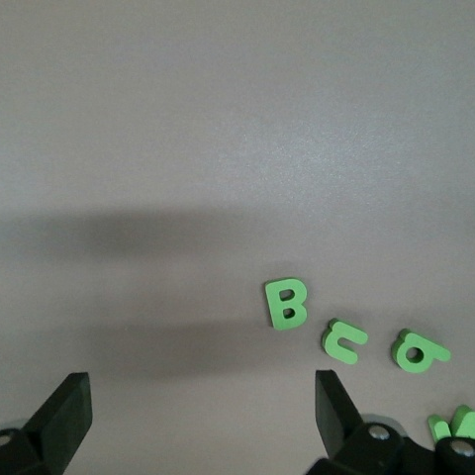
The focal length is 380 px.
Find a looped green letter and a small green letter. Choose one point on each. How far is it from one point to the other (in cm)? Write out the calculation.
Looped green letter: at (427, 350), depth: about 24.0 cm
Small green letter: at (287, 294), depth: about 24.4 cm
Gap in the image plane: about 9.5 cm
Depth gap = 24.4 - 24.0 = 0.4 cm
Distance = sqrt(gap in the image plane^2 + depth gap^2) = sqrt(9.5^2 + 0.4^2) = 9.5 cm
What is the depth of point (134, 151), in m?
0.235
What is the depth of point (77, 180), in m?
0.237
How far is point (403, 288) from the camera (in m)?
0.243
